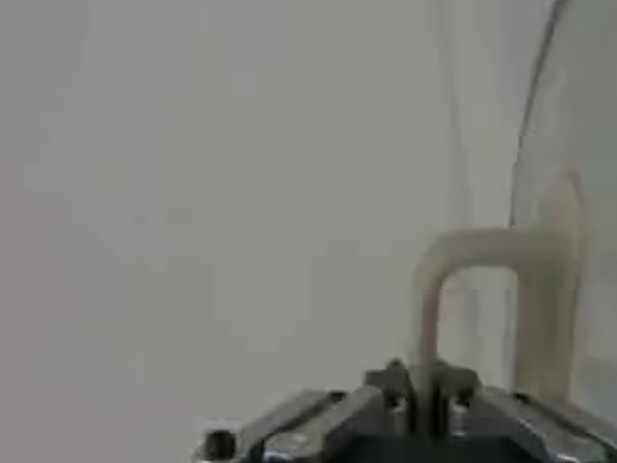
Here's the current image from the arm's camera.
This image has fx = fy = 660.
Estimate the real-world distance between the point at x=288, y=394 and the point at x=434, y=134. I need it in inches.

10.8

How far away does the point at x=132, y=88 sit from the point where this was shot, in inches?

22.3

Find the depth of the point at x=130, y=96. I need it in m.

0.567

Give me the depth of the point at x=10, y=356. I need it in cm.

61.3

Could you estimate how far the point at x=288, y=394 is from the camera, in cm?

62.2

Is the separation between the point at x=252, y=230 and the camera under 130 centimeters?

Yep

